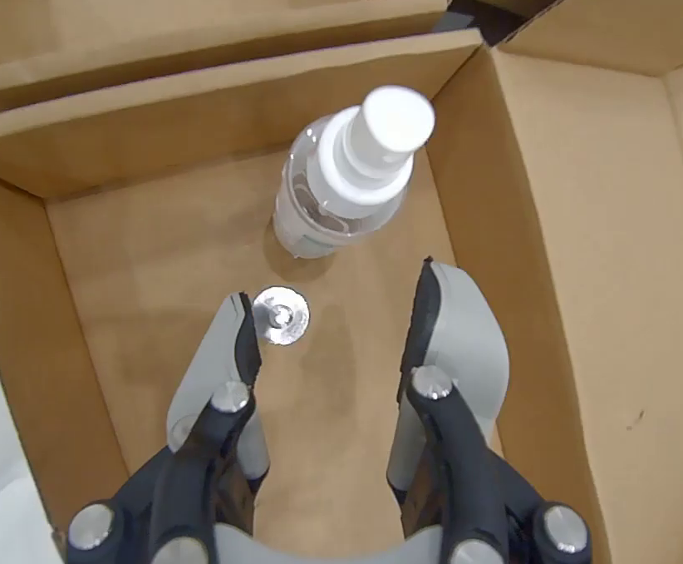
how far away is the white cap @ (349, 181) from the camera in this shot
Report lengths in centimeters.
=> 10.3 cm
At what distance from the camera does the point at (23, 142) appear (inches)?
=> 5.6 in
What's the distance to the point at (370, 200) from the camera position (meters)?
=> 0.106 m
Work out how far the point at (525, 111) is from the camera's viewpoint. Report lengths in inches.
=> 6.9 in
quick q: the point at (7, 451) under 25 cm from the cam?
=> yes
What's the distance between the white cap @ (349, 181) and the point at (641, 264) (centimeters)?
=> 20.7 cm
